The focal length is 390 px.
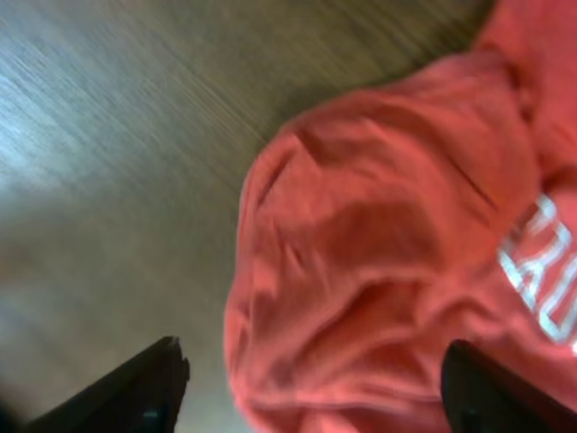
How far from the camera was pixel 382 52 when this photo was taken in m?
0.18

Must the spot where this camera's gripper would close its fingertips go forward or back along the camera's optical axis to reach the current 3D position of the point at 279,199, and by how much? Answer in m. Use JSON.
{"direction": "forward", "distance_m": 0.104}

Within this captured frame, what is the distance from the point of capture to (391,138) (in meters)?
0.18

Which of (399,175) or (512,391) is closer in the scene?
(512,391)

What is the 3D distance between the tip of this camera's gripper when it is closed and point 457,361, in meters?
0.03

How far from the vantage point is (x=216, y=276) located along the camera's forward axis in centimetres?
22.2

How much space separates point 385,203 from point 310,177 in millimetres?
39

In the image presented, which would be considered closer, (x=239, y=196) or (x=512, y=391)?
(x=512, y=391)

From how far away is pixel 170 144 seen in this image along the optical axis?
8.40 inches

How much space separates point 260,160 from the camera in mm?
201

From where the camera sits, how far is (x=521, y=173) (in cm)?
17.5

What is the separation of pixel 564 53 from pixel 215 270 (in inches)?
7.92

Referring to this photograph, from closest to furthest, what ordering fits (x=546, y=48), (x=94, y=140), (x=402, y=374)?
(x=546, y=48), (x=402, y=374), (x=94, y=140)

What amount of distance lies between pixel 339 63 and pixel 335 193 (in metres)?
0.06

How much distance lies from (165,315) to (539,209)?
0.21m

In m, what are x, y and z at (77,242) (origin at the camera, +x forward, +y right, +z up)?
(0.235, -0.123, -0.015)

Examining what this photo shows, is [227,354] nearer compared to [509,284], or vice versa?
[509,284]

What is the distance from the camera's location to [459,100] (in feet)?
0.58

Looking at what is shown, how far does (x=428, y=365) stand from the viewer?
196 mm

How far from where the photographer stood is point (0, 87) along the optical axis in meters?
0.23

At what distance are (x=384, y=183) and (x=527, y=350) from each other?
0.11 meters

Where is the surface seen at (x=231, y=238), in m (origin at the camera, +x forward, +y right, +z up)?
(0.216, -0.031, -0.012)

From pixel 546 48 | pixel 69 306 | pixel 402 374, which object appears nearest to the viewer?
pixel 546 48

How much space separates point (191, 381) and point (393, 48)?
217 millimetres

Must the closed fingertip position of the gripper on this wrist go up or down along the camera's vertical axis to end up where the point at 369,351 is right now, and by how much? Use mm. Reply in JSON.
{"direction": "down", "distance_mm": 36}

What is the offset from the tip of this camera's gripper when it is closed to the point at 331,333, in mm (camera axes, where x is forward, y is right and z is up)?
(110, 17, -27)

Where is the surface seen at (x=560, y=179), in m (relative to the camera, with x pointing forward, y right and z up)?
(0.172, 0.126, 0.017)
